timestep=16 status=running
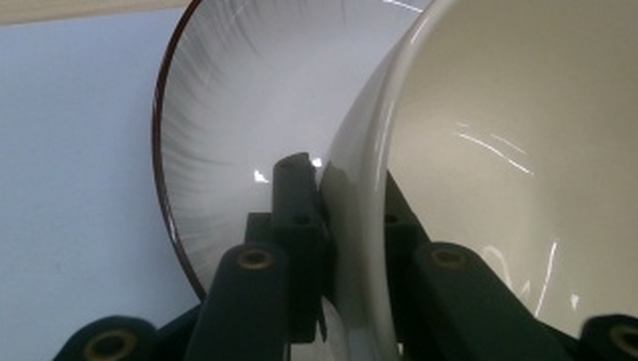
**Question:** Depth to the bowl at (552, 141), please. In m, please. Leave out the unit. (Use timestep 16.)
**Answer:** 0.127

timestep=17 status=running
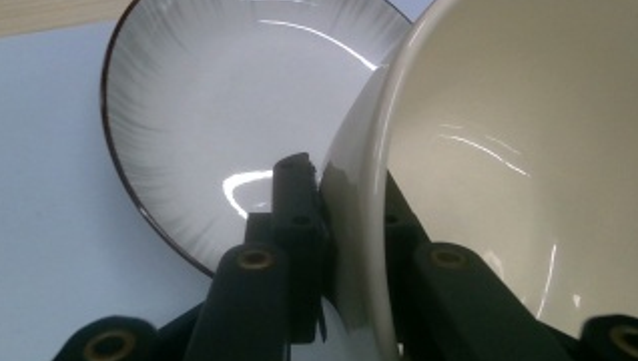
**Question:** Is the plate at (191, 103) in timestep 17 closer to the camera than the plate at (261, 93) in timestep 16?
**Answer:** Nope.

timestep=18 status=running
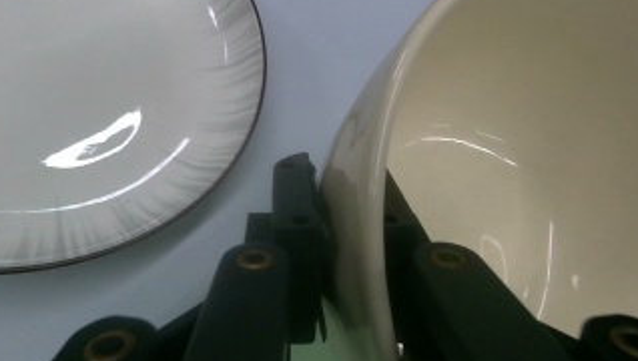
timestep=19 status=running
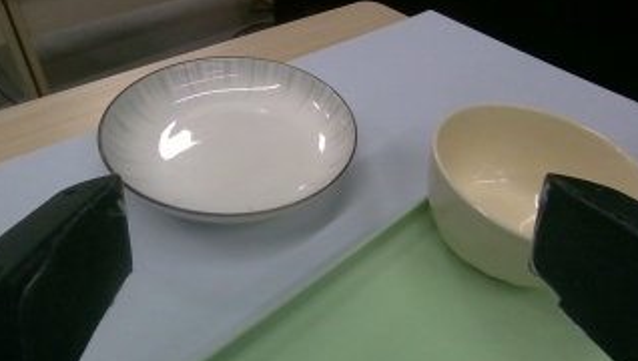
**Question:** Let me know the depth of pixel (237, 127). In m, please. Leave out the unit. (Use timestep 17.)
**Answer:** 0.205

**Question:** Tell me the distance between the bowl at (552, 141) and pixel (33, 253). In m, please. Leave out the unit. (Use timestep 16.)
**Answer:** 0.153

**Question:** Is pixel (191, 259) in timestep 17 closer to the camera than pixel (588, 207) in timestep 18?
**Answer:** Nope.

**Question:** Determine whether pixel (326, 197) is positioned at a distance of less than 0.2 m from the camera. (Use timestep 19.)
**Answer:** Nope.

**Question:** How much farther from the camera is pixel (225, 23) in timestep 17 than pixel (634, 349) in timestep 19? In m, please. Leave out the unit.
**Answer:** 0.140

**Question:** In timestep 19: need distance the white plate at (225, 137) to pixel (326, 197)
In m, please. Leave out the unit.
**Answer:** 0.092

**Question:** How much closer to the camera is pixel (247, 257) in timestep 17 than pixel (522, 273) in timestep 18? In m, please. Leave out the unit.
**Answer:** 0.064

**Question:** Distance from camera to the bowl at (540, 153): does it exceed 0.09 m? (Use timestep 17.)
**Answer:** Yep.

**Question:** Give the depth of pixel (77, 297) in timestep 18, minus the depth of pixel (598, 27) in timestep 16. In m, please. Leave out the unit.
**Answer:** 0.053

